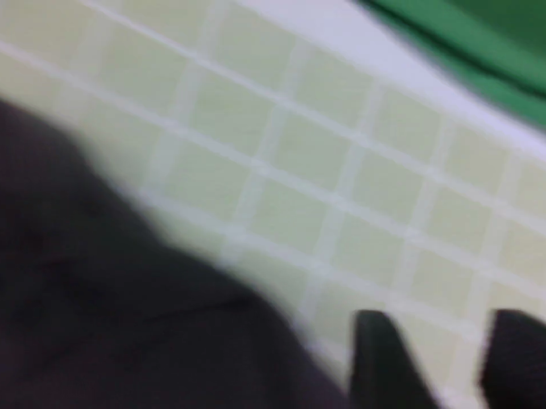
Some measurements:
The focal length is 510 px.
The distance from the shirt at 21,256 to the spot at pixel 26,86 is 7.7 cm.
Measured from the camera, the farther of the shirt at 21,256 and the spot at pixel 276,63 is the spot at pixel 276,63.
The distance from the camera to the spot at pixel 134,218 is 24.2 cm.
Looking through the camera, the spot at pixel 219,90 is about 26.0 cm away.
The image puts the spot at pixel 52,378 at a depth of 22.6 cm.
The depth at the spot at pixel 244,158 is 26.1 cm.
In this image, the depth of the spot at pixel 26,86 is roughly 23.1 cm.
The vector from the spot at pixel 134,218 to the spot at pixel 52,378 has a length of 8.0 cm.
